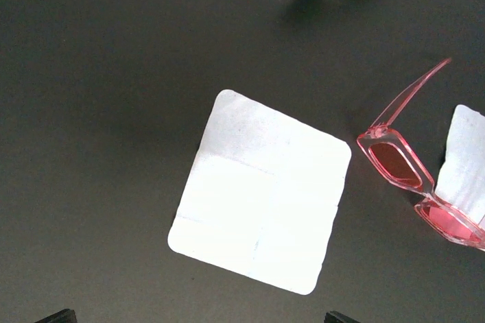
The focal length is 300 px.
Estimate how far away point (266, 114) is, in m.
0.255
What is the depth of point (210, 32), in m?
0.252
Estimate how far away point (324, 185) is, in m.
0.261
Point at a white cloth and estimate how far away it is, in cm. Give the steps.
Location: (256, 210)
Opposite edges: (237, 272), (290, 118)
Apparent size = sqrt((290 - 237)^2 + (272 - 118)^2) = 163 px
Physical size ≈ 13.7 cm
Distance = focal length * physical size / apparent size = 300 * 13.7 / 163 = 25.2 cm
